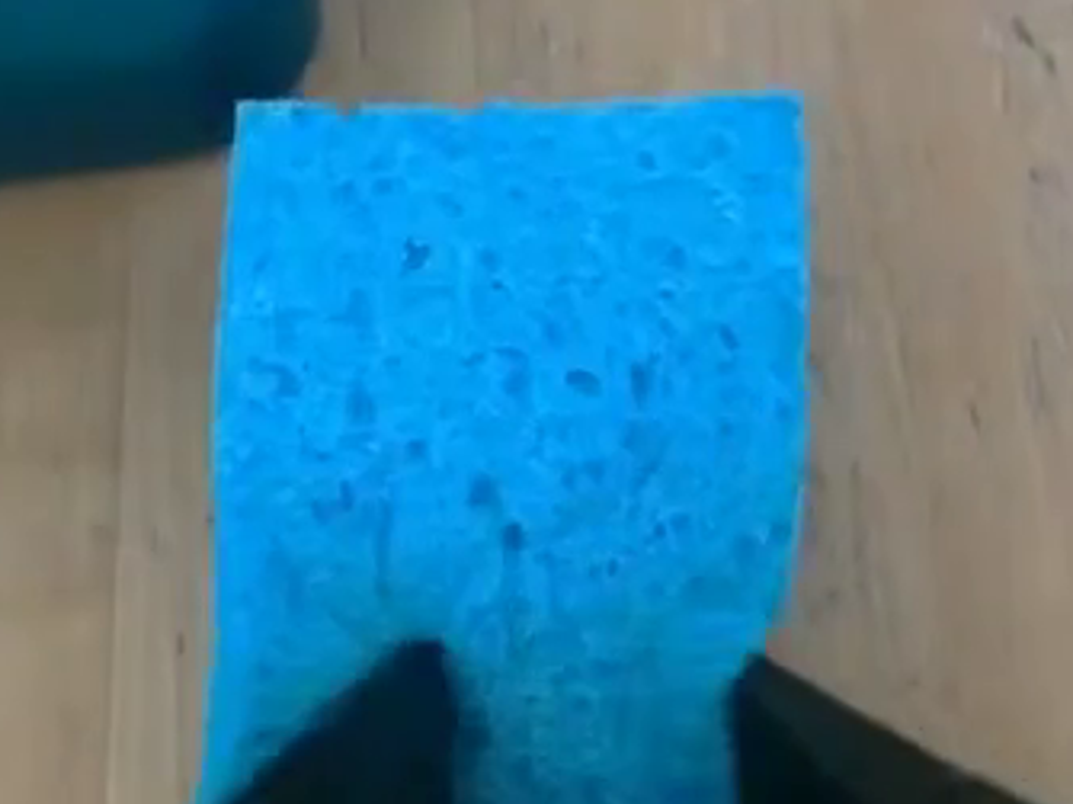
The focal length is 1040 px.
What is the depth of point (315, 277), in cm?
10.7
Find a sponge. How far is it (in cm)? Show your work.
Location: (510, 344)
Edges: (220, 564), (783, 584)
Apparent span = sqrt((783 - 220)**2 + (584 - 564)**2) = 563 px
Real span ~ 5.5 cm
Distance from the camera = focal length * real span / apparent span = 1040 * 5.5 / 563 = 10.2 cm
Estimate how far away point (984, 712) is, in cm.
10.9
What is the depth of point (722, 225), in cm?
10.5
